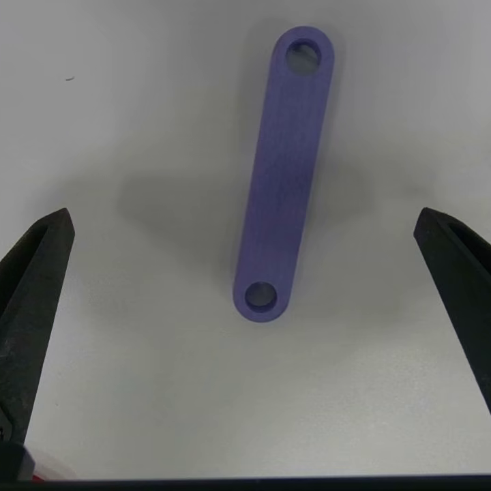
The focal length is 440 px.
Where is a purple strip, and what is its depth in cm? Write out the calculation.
Location: (296, 96)
Endpoints: (259, 321), (308, 26)
Span in pixels = √((308 - 259)² + (321 - 26)²) = 299 px
Physical span ≈ 8.8 cm
Depth = focal length × physical span / span in pixels = 440 × 8.8 / 299 = 12.9 cm
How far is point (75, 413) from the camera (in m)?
0.157
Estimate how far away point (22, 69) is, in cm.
13.8
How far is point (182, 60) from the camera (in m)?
0.135
